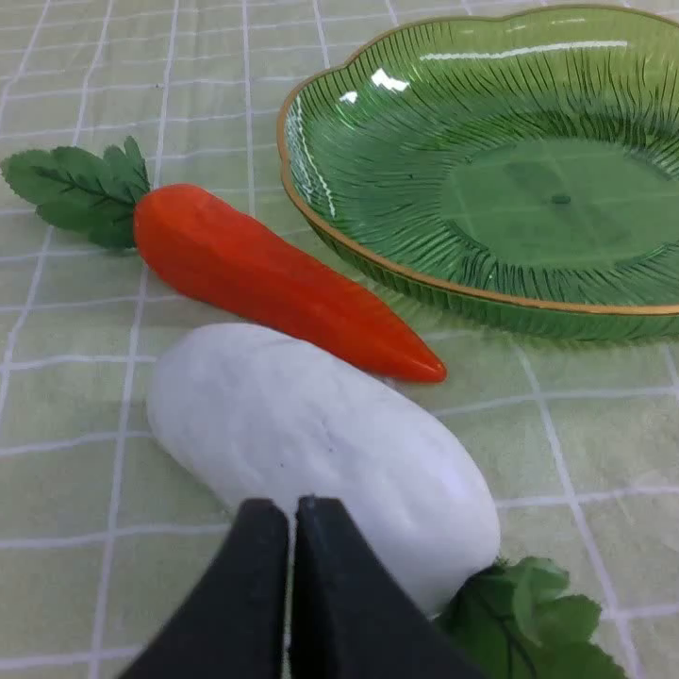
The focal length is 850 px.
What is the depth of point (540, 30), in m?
0.436
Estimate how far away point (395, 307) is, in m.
0.334
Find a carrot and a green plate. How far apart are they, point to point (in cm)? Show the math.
Carrot: at (207, 248), depth: about 32.8 cm
Green plate: at (581, 168), depth: about 39.9 cm
Difference in the image plane: about 17.5 cm
Depth difference = 39.9 - 32.8 = 7.1 cm
Total distance = sqrt(difference in the image plane^2 + depth difference^2) = sqrt(17.5^2 + 7.1^2) = 18.9 cm
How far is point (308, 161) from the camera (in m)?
0.375
